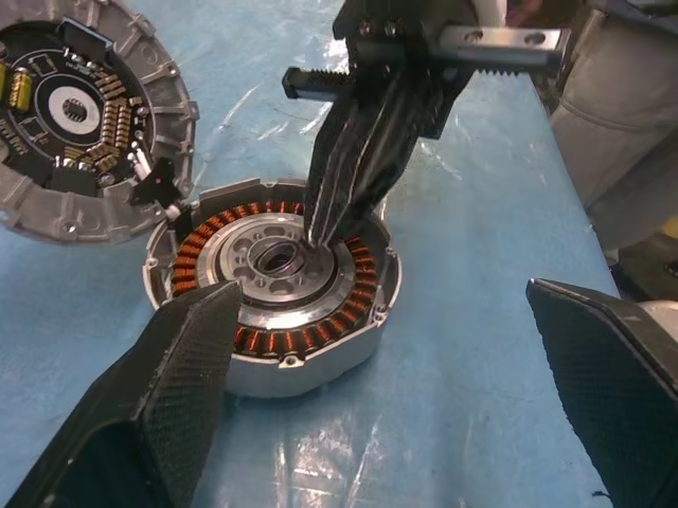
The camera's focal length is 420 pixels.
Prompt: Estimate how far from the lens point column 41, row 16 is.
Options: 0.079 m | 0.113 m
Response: 0.113 m

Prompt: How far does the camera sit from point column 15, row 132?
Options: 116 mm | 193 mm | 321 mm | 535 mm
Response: 116 mm

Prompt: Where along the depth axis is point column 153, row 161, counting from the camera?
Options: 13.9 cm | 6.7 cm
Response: 13.9 cm

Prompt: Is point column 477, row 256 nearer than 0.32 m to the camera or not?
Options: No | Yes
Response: Yes

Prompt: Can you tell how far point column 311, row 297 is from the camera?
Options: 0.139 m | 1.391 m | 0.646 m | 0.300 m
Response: 0.139 m

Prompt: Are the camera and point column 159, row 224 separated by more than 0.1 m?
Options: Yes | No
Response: Yes

